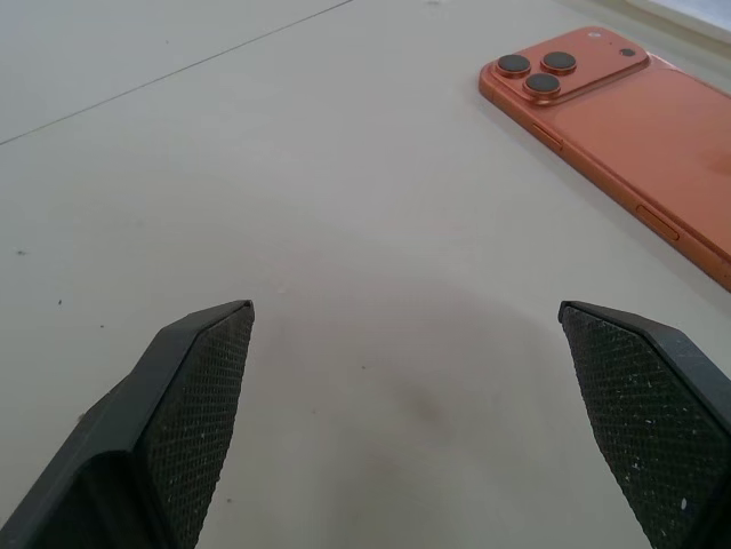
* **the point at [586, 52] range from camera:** 0.202 meters
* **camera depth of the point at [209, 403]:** 0.075 meters
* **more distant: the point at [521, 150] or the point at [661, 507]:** The point at [521, 150]
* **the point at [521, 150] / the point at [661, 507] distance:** 0.151 meters
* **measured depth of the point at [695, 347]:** 0.070 meters
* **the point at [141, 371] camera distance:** 0.065 meters
